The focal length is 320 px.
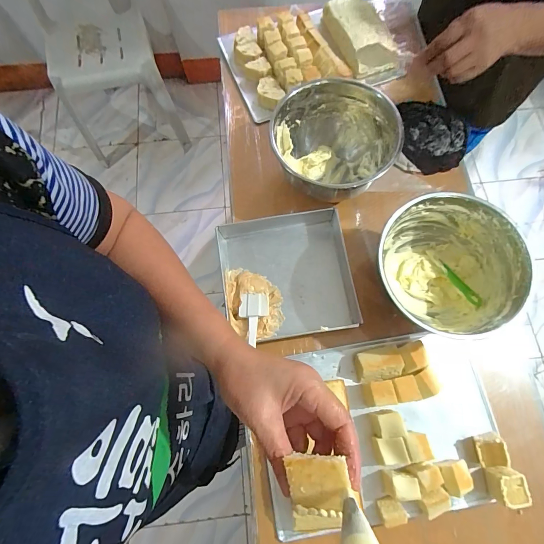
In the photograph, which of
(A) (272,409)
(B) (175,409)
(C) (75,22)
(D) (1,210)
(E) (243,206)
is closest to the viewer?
(D) (1,210)

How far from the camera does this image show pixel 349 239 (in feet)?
1.975

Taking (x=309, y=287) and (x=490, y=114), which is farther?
(x=490, y=114)

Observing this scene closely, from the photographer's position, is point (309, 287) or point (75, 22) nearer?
point (309, 287)

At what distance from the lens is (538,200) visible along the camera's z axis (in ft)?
4.425

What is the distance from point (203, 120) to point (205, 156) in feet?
0.705

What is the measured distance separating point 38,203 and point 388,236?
1.484ft

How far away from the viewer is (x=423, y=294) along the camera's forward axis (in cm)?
54.0

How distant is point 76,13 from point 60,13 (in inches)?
2.02

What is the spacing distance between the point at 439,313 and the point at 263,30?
65.3 cm

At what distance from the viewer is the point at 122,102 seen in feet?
5.084

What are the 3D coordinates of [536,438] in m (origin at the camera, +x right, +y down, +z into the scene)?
(0.397, 0.250, 0.462)

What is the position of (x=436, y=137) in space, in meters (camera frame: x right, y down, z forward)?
(0.322, -0.261, 0.620)

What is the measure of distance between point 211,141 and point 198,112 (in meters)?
0.202

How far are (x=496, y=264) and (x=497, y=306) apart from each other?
2.84 inches

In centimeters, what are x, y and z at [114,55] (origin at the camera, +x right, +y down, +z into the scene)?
(-55.2, -76.0, 116.7)

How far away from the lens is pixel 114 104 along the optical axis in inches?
61.15

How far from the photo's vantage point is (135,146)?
152.9cm

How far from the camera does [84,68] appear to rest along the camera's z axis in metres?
1.148

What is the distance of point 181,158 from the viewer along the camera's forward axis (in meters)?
1.507

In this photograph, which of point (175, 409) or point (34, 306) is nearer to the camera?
point (34, 306)

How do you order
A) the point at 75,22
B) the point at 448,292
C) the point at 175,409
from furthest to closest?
the point at 75,22
the point at 448,292
the point at 175,409

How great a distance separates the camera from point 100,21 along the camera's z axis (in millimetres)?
1204
